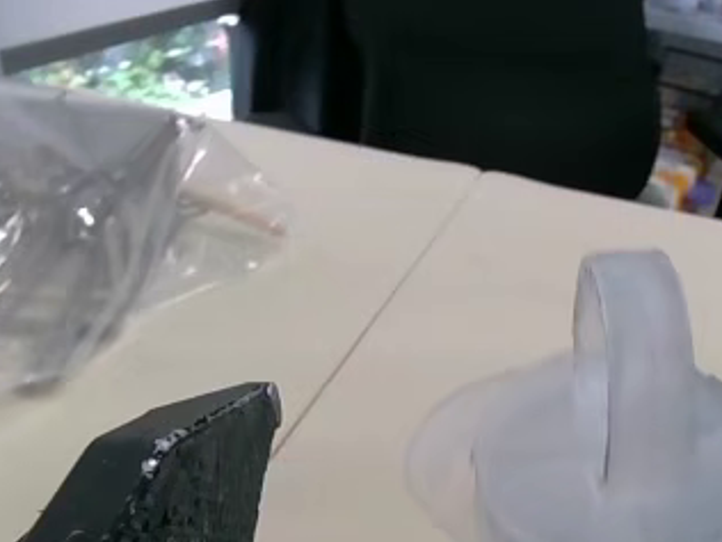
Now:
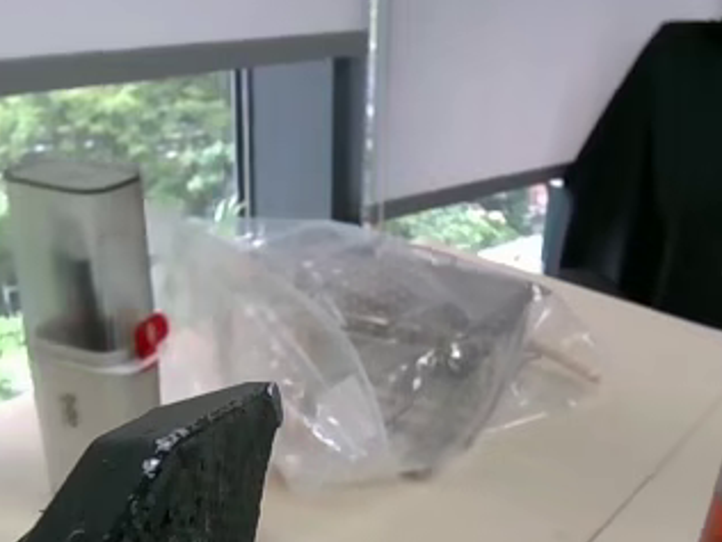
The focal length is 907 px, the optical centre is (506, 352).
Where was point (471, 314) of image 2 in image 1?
[82, 161]
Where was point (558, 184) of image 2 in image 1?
[233, 20]
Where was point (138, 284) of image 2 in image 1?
out of view
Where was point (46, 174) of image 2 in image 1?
out of view
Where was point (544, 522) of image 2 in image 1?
hidden
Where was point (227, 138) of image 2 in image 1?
out of view
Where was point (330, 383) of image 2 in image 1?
out of view
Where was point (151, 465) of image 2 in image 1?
on the gripper
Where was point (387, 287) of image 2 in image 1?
out of view
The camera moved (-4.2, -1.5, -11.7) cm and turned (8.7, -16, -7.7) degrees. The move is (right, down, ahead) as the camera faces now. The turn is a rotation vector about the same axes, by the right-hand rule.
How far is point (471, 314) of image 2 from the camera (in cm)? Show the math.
Match in image 1: (82, 161)
Lens distortion: small
Corrected for the turn = (82, 161) rotated by (-8.7, 16, 7.7) degrees = (384, 278)
Parallax in x = 384 - 471 = -87 px
Pixels from centre = 384 - 506 = -122 px
Depth = (focal length * move right - pixels from centre * move ahead) / parallax = (907 * (-4.2) - (-122) * (-11.7)) / (-87) = (-3809.4 - 1427.4) / (-87) = -5236.8 / (-87) = 60.2 cm
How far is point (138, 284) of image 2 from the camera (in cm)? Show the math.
Match in image 1: out of view, so can't triangulate
Depth ~ 46.5 cm
